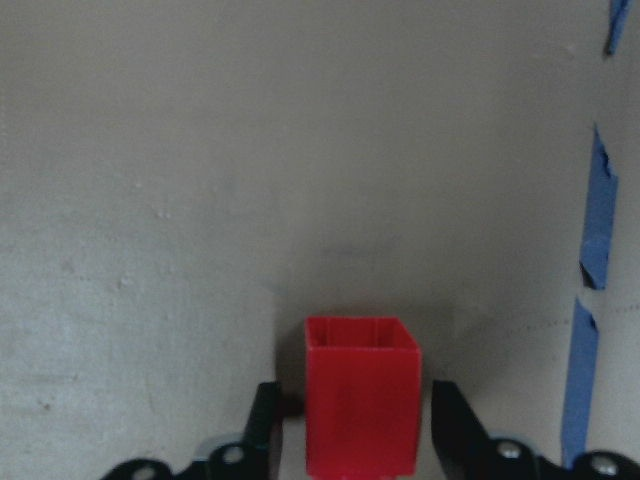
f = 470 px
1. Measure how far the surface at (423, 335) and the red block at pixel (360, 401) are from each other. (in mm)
42 mm
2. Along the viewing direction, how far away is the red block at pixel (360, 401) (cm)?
12.6 cm
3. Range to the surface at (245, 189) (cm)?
15.0 cm
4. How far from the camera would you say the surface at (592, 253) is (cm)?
15.9 cm
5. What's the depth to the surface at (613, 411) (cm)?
16.6 cm
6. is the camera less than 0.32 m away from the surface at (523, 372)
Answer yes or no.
yes
